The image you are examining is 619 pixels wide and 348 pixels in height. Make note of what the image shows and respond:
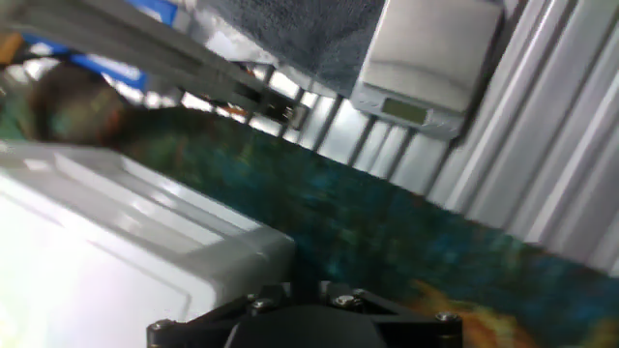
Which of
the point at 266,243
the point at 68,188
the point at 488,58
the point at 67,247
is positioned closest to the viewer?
the point at 67,247

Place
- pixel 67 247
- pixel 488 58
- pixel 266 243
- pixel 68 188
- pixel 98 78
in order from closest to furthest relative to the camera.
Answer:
pixel 67 247 → pixel 68 188 → pixel 266 243 → pixel 488 58 → pixel 98 78

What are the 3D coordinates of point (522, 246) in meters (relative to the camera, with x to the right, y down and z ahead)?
(0.207, 0.075, 0.433)

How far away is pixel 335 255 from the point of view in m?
0.45

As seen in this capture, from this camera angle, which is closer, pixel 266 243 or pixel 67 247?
pixel 67 247

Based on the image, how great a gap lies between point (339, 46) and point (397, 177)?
14.4 cm

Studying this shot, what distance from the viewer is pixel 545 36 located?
1.383ft

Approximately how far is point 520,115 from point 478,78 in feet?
0.20

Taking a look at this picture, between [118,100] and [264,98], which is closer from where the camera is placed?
[264,98]

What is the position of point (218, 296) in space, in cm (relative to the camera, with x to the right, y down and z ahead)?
(-5.7, 7.7, 26.7)

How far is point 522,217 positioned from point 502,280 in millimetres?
65

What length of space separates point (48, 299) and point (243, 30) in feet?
0.95

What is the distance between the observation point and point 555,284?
16.91 inches

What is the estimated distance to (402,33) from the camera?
0.42 m

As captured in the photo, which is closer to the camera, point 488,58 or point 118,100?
point 488,58

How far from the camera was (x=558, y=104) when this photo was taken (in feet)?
1.40

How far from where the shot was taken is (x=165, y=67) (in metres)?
0.27

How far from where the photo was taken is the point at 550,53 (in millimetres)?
423

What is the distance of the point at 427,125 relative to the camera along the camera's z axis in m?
0.42

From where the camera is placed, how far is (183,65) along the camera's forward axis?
28.1 centimetres

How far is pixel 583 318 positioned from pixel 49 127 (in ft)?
1.93

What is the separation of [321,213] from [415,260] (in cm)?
10.6

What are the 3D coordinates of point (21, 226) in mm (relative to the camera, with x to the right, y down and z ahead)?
(-184, 36, 278)
